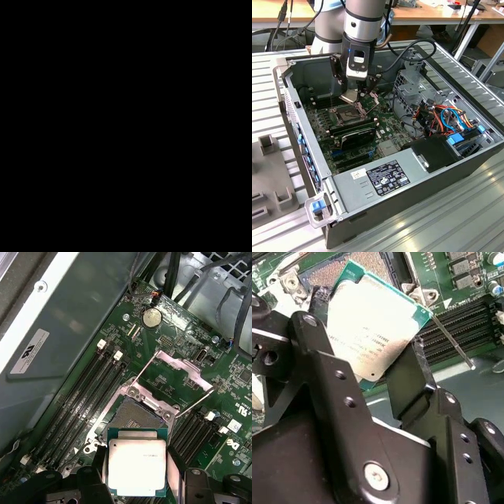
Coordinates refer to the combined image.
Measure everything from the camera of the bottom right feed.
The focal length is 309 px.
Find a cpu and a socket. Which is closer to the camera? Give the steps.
Cpu: at (377, 325), depth: about 14.7 cm
Socket: at (374, 258), depth: about 19.7 cm
Compare the depths: 14.7 < 19.7
Closer to the camera: cpu
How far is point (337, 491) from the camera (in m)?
0.066
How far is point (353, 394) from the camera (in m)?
0.087
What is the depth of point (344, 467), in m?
0.066
